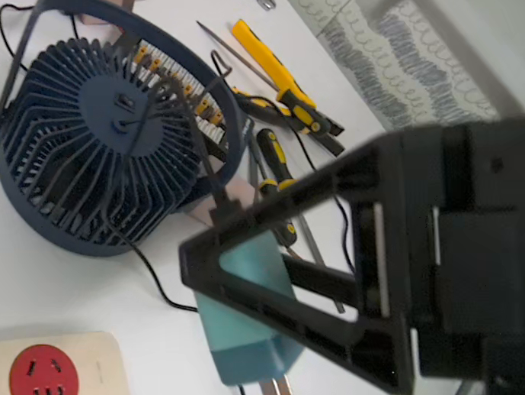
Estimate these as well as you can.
How distant is the navy fan at [102, 147] from the teal adapter at [247, 343]?
a) 34 millimeters
b) 155 millimeters
c) 73 millimeters
d) 332 millimeters
Answer: b
How far back from the lens is the teal adapter at [247, 343]?
a) 142 millimeters
b) 202 millimeters
Answer: b
What distance separates the navy fan at [102, 147] from the camera?
a) 1933 millimeters
b) 556 millimeters
c) 1037 millimeters
d) 298 millimeters
Answer: d
